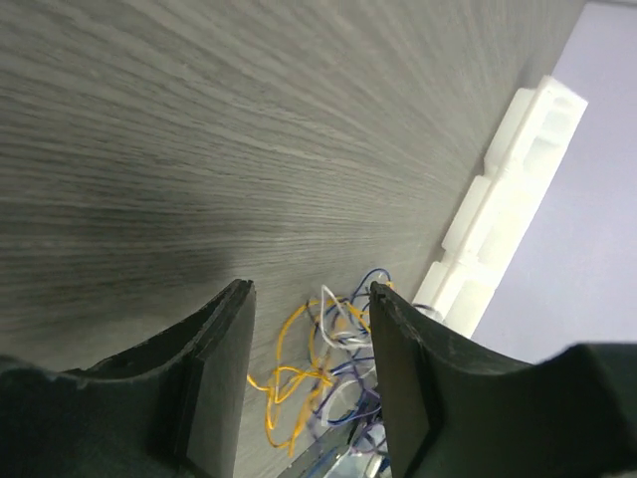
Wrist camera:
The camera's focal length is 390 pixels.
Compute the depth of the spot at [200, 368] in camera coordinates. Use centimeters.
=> 7.7 centimeters
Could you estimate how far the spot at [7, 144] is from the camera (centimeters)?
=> 7.4 centimeters
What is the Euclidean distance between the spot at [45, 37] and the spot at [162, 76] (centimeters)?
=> 2.6 centimeters
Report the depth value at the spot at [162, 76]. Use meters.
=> 0.094 meters
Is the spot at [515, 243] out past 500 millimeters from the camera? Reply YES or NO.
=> YES
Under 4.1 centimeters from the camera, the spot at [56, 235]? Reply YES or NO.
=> NO
